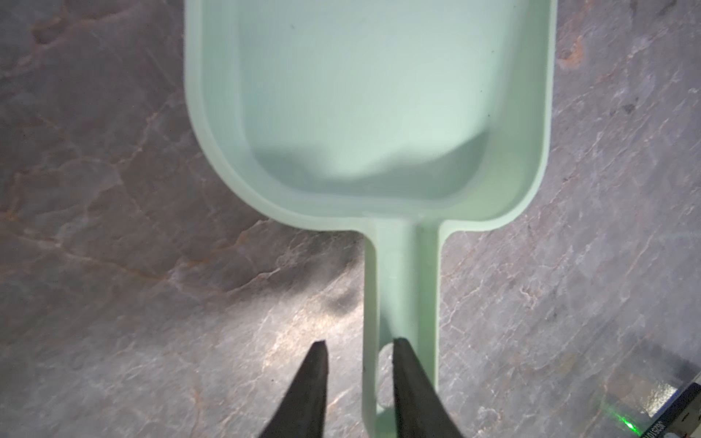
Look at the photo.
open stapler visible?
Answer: no
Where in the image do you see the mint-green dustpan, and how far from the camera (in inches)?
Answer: [364, 95], 4.2 inches
